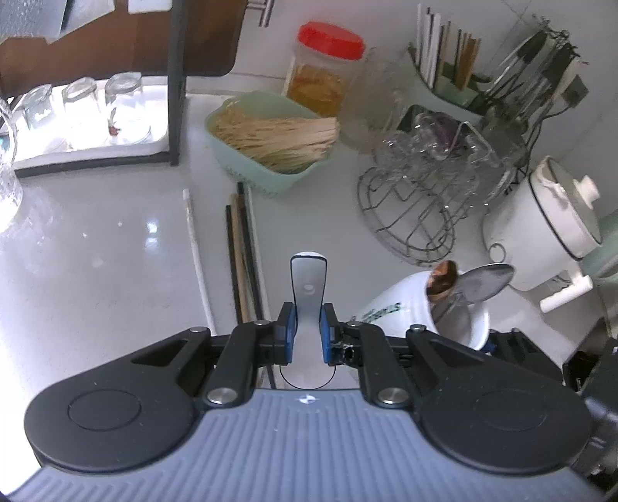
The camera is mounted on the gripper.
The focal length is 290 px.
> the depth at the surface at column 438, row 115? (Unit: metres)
0.323m
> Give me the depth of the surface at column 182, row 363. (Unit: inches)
2.8in
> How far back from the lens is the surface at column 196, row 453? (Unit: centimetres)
4.1cm
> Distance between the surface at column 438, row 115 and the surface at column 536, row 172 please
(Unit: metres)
0.197m
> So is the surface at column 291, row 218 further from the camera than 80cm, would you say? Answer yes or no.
No
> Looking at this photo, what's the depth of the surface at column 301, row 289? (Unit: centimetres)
12.3cm
